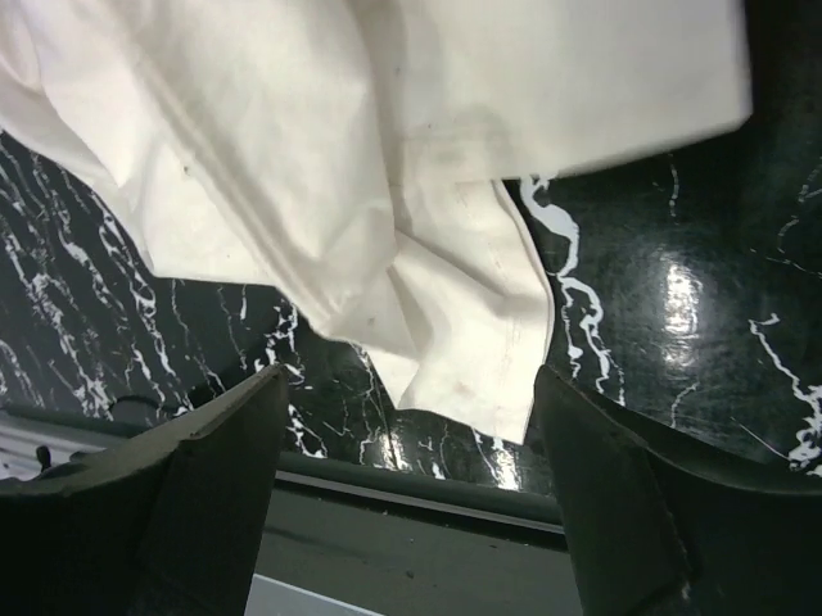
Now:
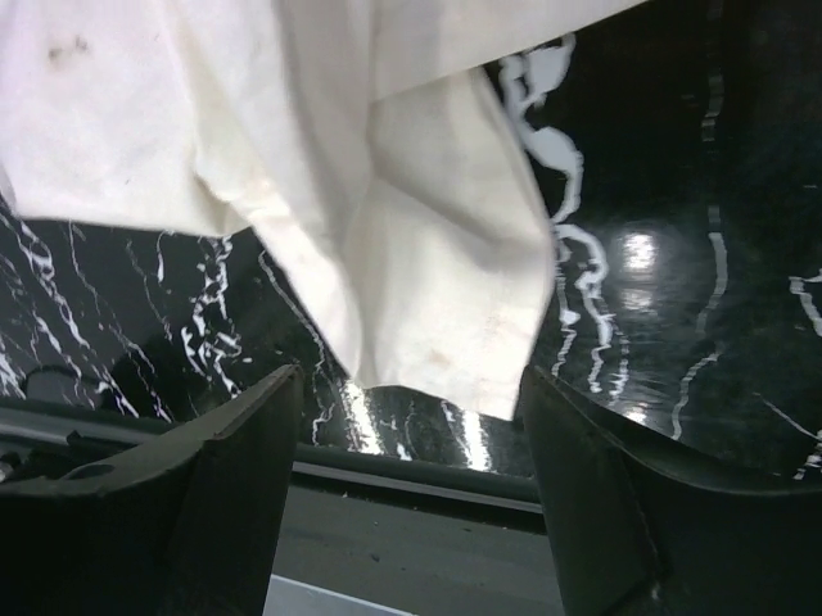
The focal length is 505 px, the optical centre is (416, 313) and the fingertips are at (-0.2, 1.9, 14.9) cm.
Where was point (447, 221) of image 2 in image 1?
[469, 280]
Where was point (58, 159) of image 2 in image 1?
[184, 239]
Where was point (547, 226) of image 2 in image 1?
[552, 280]
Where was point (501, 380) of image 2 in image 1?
[514, 408]
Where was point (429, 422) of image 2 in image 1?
[461, 444]
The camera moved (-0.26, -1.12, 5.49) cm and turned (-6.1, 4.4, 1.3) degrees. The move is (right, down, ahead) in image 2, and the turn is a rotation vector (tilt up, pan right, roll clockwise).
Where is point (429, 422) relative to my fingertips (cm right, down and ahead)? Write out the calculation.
Same point in image 1: (461, 444)
Lens distortion: small
Corrected for the turn = (461, 444) rotated by (6.1, -4.4, -1.3) degrees = (424, 387)
Shift in y = 387 - 422 = -35 px
Pixels from centre = 387 - 313 = 74 px
Depth = (focal length · move down - pixels from centre · move ahead) / shift = (505 · (-1.12) - 74 · 5.49) / (-35) = (-565.6 - 406.26) / (-35) = -971.86 / (-35) = 27.8 cm
Right of the camera = (x - centre x) · depth / focal length = (429 - 416) · 27.8 / 505 = 0.7 cm
Down from the camera = (y - centre y) · depth / focal length = (422 - 313) · 27.8 / 505 = 6.0 cm
Offset = (right, down, depth) - fingertips = (0.7, 6.0, 27.8) - (-0.2, 1.9, 14.9) = (0.9, 4.1, 12.9) cm
Between the fingers? no
